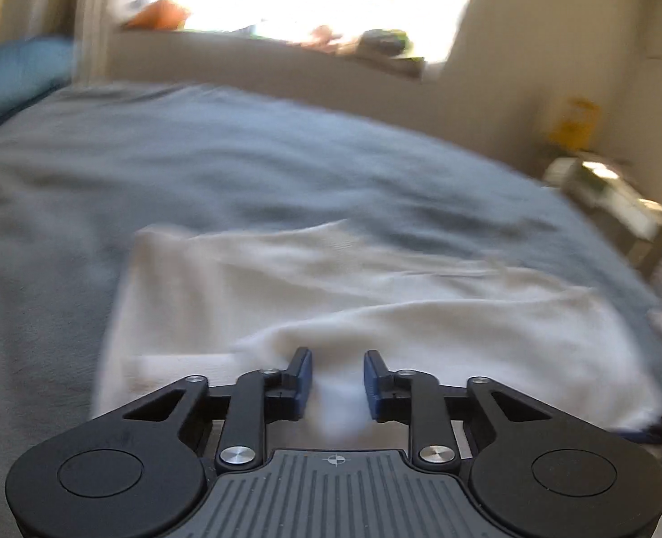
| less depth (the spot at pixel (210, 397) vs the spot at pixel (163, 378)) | The spot at pixel (210, 397). |
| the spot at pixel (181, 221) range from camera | 25.7 centimetres. |
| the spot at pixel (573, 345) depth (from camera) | 27.1 centimetres. |
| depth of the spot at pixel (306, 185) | 37.2 centimetres. |
